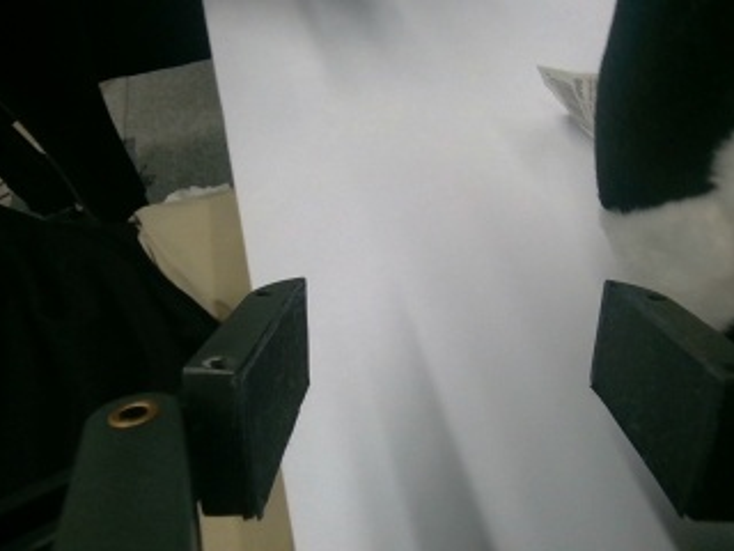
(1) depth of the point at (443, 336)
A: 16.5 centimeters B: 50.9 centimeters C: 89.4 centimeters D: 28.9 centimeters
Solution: A
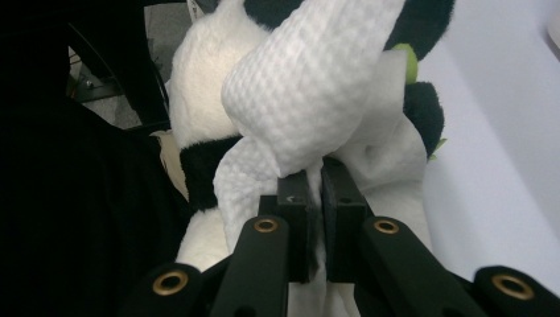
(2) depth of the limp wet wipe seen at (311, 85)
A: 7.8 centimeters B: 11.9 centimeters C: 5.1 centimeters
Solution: A
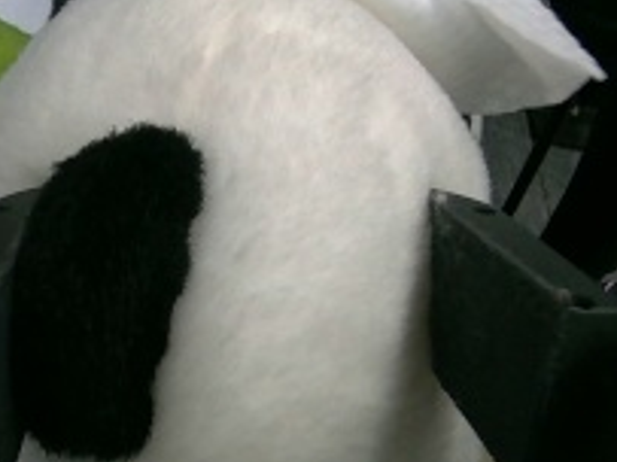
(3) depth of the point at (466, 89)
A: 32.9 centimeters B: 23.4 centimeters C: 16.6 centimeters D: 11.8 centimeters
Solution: D
